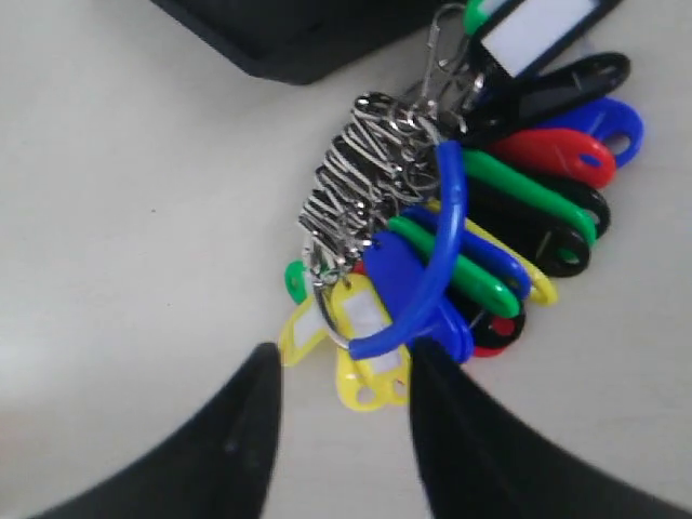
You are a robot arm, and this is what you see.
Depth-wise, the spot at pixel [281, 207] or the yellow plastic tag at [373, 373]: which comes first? yellow plastic tag at [373, 373]
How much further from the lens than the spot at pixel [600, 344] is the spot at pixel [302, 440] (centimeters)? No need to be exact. 9
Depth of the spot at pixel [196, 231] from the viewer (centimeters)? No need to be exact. 30
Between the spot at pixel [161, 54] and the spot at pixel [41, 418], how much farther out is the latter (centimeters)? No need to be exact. 16
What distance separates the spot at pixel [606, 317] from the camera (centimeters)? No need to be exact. 15
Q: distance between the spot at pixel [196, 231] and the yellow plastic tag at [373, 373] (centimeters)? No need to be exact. 15
